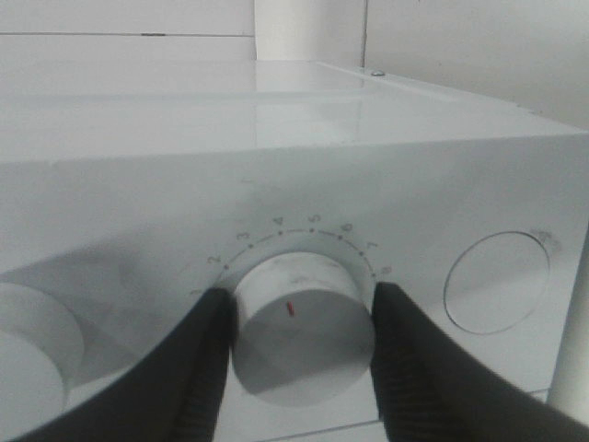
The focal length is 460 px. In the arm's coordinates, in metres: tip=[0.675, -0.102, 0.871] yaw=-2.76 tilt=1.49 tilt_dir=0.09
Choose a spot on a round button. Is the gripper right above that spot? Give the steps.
Round button: at (497, 281)
Going straight down, the gripper lands at: (295, 323)
Gap right in the picture ≈ -0.012 m (measured parallel to the ground, though from here the point appears right of the landing spot)
Gap up in the picture ≈ 0.007 m
Picture right, in the arm's axes = (cos(yaw), sin(yaw)) = (cos(-2.76), sin(-2.76)) = (-0.928, -0.372)
Picture up, in the arm's axes = (-sin(yaw), cos(yaw)) = (0.372, -0.928)
Move = gap right × picture right + gap up × picture up = -0.012 × (-0.928, -0.372) + 0.007 × (0.372, -0.928) = (0.014, -0.002) m
Goal = tip + move = (0.675, -0.102) + (0.014, -0.002) = (0.689, -0.104) m
Length of the move = √(0.014² + (-0.002)²) = 0.014 m
Lined up (within 0.02 m)? 0.014 < 0.02, so yes
